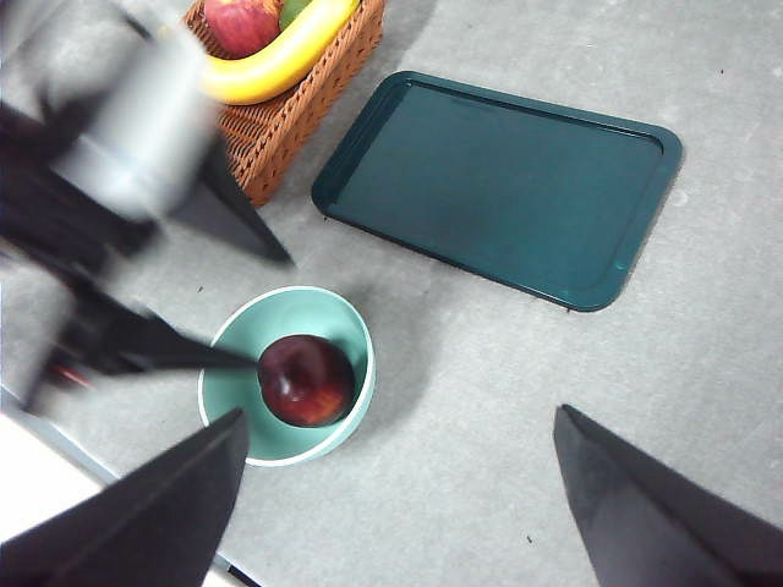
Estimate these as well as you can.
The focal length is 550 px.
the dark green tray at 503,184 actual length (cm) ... 27.0
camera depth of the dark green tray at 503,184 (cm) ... 43.9
